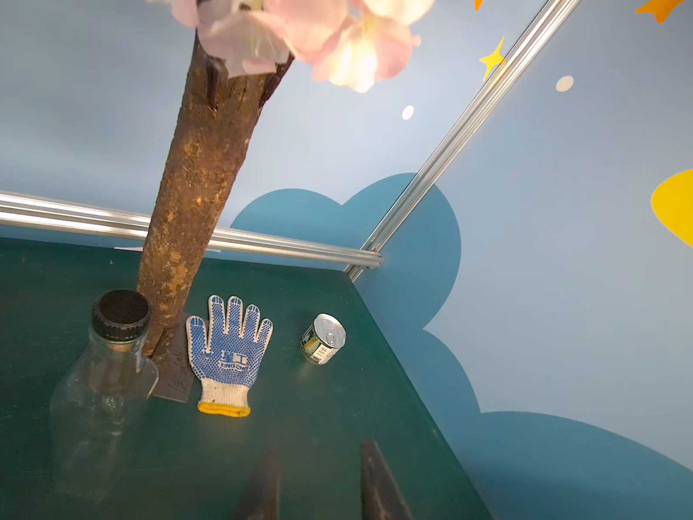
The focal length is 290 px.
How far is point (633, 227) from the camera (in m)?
0.455
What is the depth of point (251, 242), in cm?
58.0
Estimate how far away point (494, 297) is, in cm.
59.8
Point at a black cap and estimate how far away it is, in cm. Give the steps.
Pixel: (121, 316)
Opposite edges: (121, 289), (121, 341)
Span in the image = 341 - 289 = 52 px
Actual span: about 2.7 cm
Distance from the camera = focal length * actual span / span in the image = 290 * 2.7 / 52 = 15.1 cm
